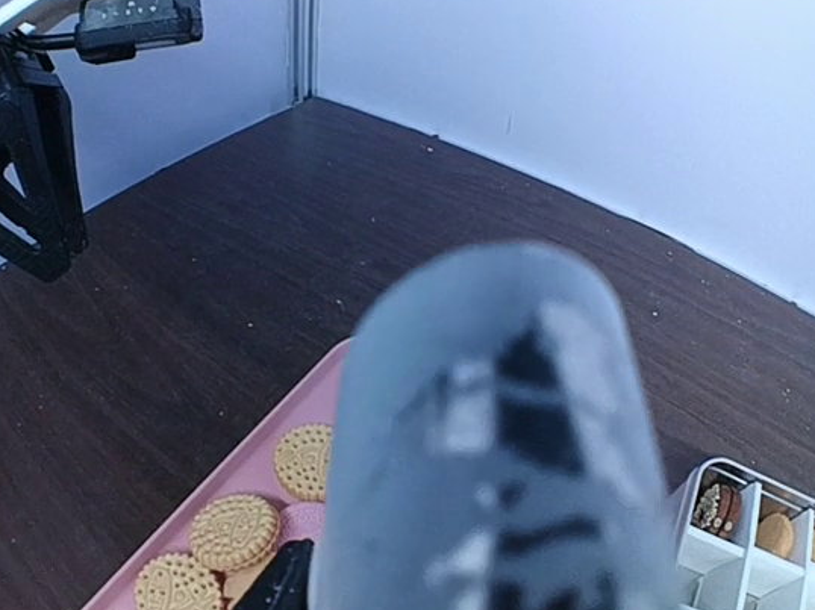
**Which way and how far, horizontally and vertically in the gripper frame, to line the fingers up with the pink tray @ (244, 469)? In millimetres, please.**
94 to the left, then 116 down

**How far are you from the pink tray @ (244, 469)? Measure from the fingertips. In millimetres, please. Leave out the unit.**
207

